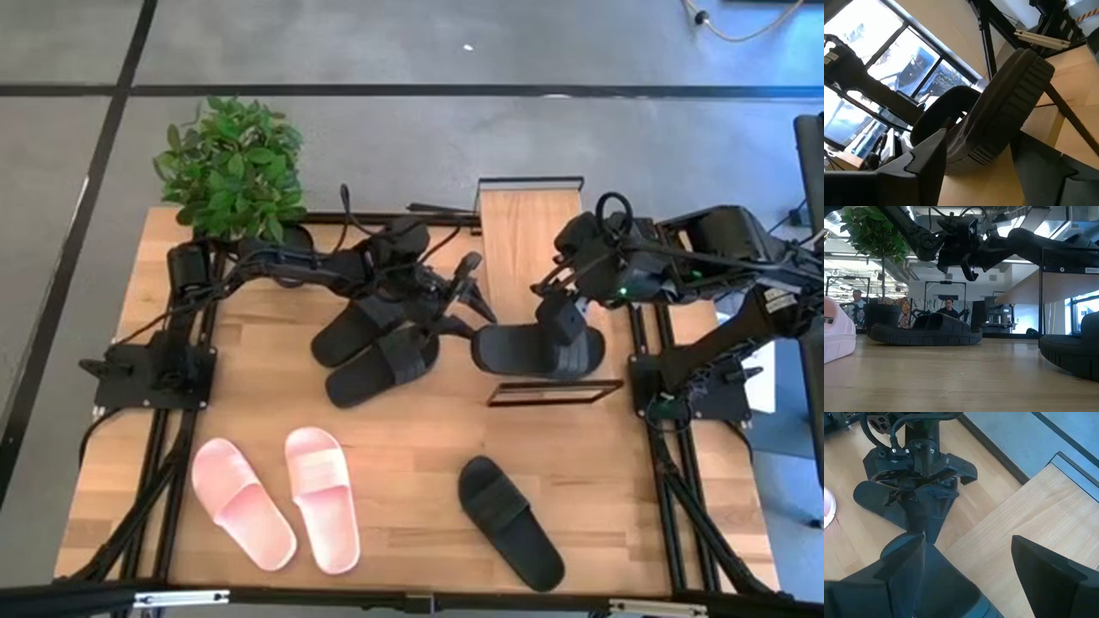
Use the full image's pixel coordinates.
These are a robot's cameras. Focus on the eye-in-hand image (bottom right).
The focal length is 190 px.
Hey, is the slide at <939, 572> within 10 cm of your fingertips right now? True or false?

false

